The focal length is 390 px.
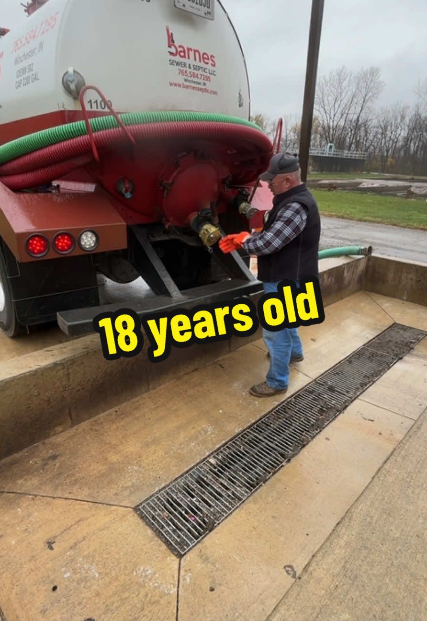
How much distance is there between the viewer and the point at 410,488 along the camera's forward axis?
7.07 ft

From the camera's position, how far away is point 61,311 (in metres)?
2.62

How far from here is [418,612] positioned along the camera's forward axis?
156 cm

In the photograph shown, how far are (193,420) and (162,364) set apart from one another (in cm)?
54

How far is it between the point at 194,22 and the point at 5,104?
4.71 feet

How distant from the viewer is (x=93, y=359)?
99.1 inches

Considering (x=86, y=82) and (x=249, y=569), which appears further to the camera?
(x=86, y=82)

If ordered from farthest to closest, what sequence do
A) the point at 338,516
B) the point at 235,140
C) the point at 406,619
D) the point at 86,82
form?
the point at 235,140, the point at 86,82, the point at 338,516, the point at 406,619

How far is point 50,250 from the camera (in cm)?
225

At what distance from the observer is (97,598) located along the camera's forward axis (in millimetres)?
1551

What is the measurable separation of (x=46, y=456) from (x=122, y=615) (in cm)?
103

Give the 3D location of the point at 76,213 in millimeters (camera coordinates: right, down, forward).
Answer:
(-840, -592, 2411)

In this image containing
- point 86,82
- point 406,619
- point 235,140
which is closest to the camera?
point 406,619

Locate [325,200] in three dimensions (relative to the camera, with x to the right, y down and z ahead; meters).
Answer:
(6.10, -6.00, 21.63)

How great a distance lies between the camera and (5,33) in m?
3.96

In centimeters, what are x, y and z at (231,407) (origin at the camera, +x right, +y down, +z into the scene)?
(13, 69, 278)

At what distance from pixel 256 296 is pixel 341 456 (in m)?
1.60

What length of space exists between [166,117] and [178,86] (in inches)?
18.7

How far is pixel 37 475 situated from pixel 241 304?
1725 mm

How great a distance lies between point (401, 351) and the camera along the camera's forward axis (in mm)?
3737

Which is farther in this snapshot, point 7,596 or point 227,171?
point 227,171

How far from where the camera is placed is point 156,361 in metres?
2.76

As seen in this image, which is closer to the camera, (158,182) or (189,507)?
(189,507)
